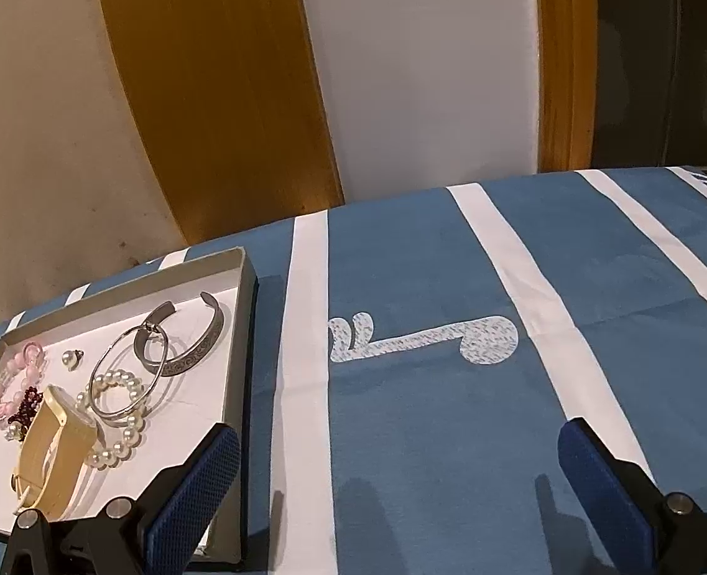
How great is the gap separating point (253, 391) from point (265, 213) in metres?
0.20

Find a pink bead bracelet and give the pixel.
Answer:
(8, 383)

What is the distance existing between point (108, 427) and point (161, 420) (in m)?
0.04

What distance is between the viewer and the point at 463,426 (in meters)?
0.15

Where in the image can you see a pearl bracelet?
(133, 423)

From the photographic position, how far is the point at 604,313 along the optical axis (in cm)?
17.7

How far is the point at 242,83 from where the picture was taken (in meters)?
0.27

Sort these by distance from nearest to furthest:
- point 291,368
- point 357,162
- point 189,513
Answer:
point 189,513, point 291,368, point 357,162

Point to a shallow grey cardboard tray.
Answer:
(242, 346)

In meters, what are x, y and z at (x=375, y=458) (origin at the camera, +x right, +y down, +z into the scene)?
(0.008, 0.071, 0.148)

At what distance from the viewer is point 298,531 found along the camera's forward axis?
0.13 metres

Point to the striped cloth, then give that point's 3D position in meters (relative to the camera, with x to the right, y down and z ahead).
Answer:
(587,378), at (0.108, 0.041, 0.151)

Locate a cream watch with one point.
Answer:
(55,458)

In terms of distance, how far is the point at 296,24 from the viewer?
24.4 centimetres

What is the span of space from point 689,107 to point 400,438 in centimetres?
92.9

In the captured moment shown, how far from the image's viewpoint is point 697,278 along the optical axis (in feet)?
0.58

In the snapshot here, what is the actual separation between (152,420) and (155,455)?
2.4cm

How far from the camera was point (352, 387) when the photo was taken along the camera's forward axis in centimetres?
17.9

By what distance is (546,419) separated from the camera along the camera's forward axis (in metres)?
0.14

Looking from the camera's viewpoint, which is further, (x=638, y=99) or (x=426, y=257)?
(x=638, y=99)

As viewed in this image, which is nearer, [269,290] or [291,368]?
[291,368]

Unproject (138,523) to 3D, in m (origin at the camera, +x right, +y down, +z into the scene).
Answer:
(-0.048, 0.048, 0.061)

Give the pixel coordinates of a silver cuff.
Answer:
(194, 346)
